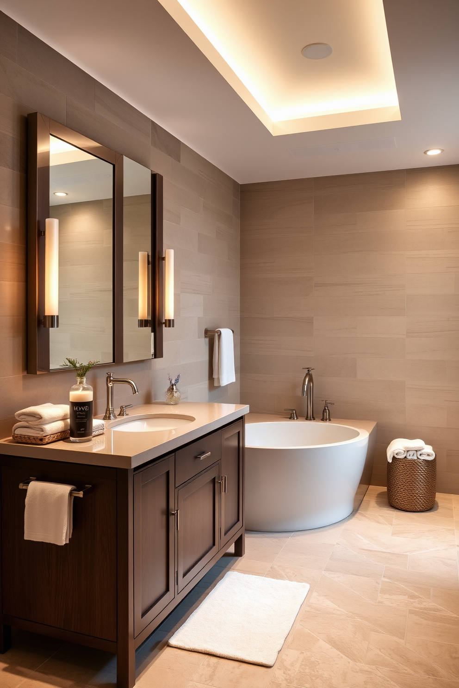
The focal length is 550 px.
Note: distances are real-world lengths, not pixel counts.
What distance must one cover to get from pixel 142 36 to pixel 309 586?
8.45ft

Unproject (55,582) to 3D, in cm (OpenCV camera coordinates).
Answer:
(-63, 86, 197)

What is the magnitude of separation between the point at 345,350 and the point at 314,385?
0.38m

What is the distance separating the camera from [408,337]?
4.14 meters

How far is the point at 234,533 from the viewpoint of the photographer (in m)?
2.85

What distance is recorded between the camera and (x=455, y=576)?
2744 mm

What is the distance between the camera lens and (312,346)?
442 cm

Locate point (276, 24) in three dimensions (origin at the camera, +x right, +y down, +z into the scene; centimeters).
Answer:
(22, -150, 255)

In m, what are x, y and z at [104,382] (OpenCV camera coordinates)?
(-0.61, 0.19, 2.67)

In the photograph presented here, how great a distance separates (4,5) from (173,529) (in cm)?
209

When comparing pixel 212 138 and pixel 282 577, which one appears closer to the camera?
pixel 282 577

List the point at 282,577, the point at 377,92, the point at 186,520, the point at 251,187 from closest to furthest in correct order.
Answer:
1. the point at 186,520
2. the point at 282,577
3. the point at 377,92
4. the point at 251,187

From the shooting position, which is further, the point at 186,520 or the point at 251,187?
the point at 251,187

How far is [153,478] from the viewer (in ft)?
6.58

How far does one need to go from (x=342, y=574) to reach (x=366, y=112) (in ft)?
8.49

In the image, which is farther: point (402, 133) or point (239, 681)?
point (402, 133)

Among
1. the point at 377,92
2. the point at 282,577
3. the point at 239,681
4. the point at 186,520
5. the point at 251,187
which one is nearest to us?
the point at 239,681

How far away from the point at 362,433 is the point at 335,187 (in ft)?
6.36

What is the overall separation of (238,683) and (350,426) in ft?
7.64

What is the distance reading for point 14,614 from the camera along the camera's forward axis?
2049 millimetres

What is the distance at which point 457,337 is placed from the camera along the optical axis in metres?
4.00

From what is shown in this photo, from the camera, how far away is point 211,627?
2262 millimetres

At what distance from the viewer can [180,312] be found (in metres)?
3.48
